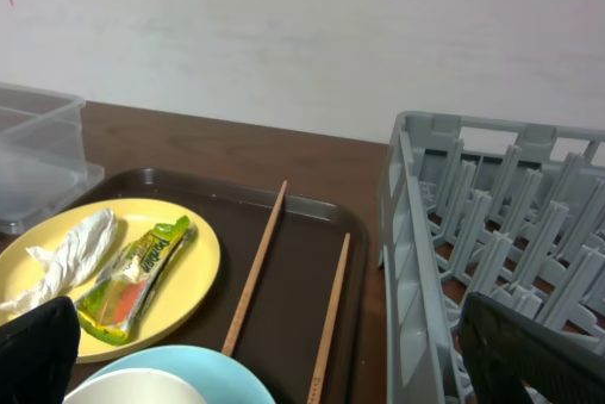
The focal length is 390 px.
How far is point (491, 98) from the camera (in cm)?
51.9
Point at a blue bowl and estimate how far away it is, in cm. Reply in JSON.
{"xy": [223, 380], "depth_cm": 19.4}
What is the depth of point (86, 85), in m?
0.711
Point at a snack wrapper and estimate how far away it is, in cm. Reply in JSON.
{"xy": [112, 304], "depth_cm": 29.5}
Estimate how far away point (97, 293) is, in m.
0.302
